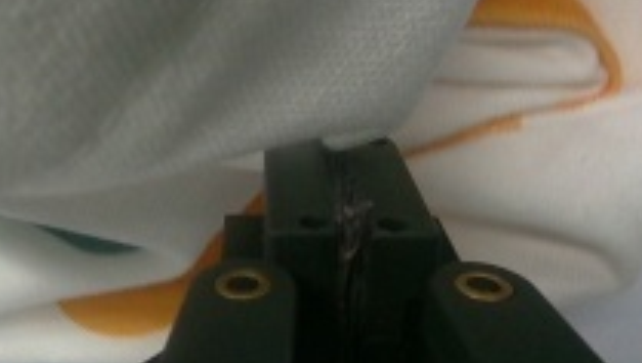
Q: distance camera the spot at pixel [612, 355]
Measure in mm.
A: Roughly 157 mm from the viewpoint.
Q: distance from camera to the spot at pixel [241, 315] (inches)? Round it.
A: I'd estimate 3 in.
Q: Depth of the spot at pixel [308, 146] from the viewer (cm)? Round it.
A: Looks like 10 cm.
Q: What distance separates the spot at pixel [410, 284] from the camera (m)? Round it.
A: Its depth is about 0.08 m.
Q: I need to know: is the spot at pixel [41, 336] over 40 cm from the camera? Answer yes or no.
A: No.
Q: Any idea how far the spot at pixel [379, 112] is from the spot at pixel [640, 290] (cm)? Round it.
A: The distance is about 10 cm.
